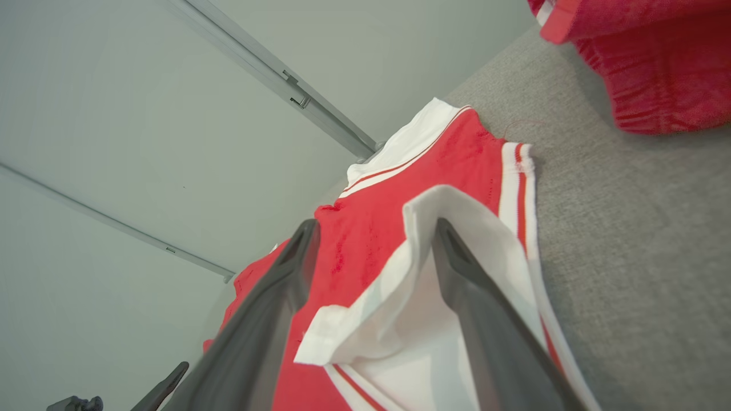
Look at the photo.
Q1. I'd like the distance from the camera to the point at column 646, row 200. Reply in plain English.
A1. In camera coordinates, the point at column 646, row 200 has a depth of 9.4 cm.

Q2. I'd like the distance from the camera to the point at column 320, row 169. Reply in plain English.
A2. In camera coordinates, the point at column 320, row 169 has a depth of 73.0 cm.

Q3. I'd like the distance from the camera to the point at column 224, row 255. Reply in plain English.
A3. In camera coordinates, the point at column 224, row 255 has a depth of 111.1 cm.

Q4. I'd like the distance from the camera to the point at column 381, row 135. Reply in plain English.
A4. In camera coordinates, the point at column 381, row 135 has a depth of 63.9 cm.

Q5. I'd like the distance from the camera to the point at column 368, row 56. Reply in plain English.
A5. In camera coordinates, the point at column 368, row 56 has a depth of 51.5 cm.

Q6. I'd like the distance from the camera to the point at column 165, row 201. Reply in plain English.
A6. In camera coordinates, the point at column 165, row 201 has a depth of 89.3 cm.

